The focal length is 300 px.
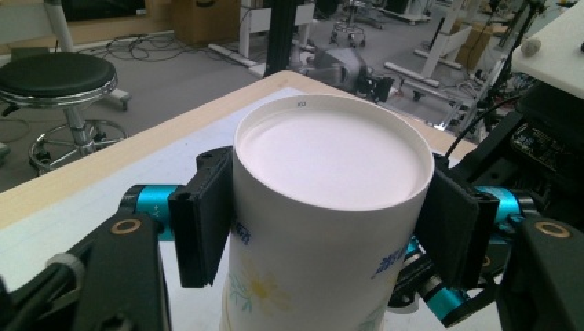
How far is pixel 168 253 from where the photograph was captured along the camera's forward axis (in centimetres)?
27.7

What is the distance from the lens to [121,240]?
0.205ft

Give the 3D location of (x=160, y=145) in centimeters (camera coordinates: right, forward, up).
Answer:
(-18.1, 41.0, 2.7)

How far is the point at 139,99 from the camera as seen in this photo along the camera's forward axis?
1.67m

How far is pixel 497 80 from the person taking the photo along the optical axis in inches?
58.46

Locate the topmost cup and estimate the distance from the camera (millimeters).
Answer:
[331, 159], 92 millimeters

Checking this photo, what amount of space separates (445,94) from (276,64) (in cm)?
153.1

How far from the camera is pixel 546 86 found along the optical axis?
10.9cm

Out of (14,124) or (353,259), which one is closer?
(353,259)

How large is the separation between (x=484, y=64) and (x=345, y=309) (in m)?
3.42

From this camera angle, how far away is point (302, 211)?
0.242 feet

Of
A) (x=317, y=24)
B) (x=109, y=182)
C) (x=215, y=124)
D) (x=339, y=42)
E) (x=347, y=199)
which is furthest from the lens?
(x=317, y=24)

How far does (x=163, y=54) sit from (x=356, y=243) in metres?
2.47

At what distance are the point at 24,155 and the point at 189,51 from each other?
4.623ft

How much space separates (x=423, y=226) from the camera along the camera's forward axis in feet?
0.31

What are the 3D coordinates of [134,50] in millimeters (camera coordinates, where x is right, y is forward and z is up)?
(-1156, 2175, 840)

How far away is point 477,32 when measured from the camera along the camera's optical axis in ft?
8.91

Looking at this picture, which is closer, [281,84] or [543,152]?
[543,152]
